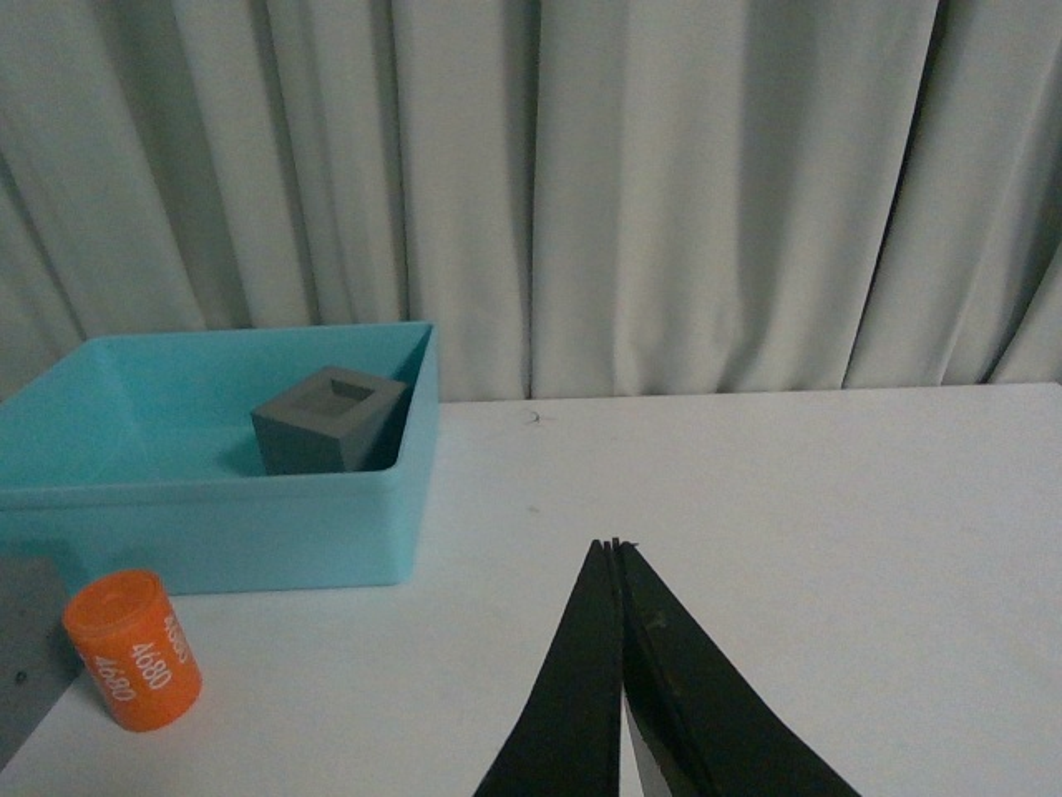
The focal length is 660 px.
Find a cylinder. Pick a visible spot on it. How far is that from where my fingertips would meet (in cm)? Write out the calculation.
Where the fingertips would meet: at (584, 555), depth ≈ 10.0 cm
Cylinder: at (133, 650), depth ≈ 34.0 cm
Forward = object depth − fingertip depth = 34.0 − 10.0 = 24.0 cm
Right of the fingertips ≈ -21.6 cm
Down from the fingertips ≈ 10.4 cm
Total distance = √(forward² + right² + down²) = √(24.0² + (-21.6)² + 10.4²) = 33.9 cm
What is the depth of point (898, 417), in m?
0.638
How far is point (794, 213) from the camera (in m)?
0.569
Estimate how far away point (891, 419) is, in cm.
63.5
